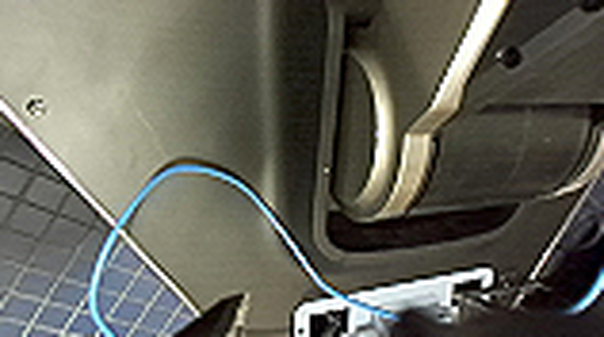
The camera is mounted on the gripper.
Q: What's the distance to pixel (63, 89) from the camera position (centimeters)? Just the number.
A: 20.8
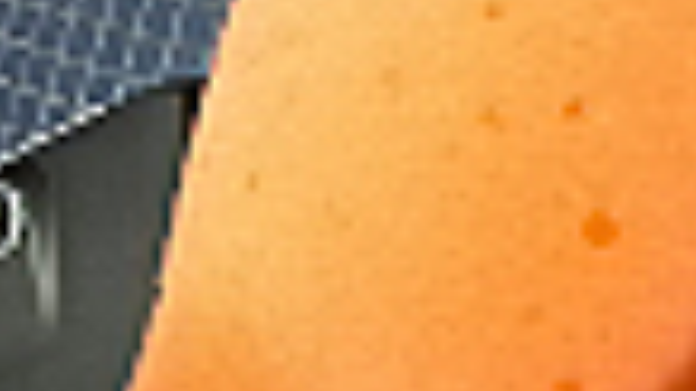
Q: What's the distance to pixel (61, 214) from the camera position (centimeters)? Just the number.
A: 59.8
